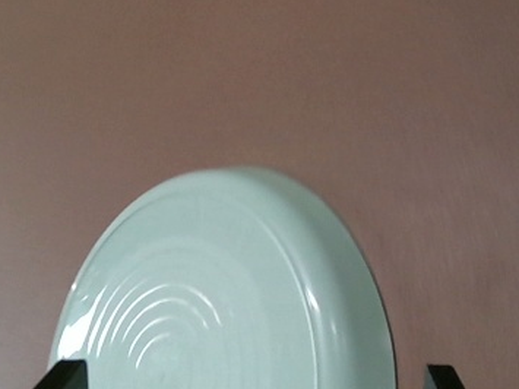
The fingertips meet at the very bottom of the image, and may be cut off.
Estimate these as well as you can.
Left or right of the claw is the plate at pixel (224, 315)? Left
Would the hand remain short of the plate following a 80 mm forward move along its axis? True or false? False
